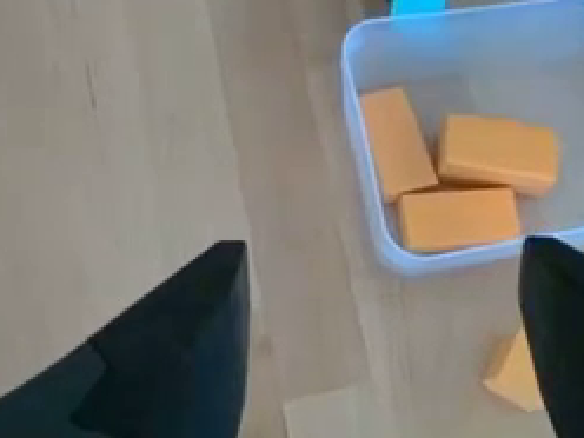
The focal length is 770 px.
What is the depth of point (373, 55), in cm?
42.7
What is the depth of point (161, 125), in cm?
43.8
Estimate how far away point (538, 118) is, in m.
0.451
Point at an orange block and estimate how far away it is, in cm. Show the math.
Position in the image: (453, 217)
Edge pixels: (402, 225), (517, 212)
Size in the image = sqrt((517 - 402)^2 + (225 - 212)^2) = 116 px
Physical size: about 6.3 cm
Depth = focal length * physical size / size in the image = 770 * 6.3 / 116 = 41.8 cm
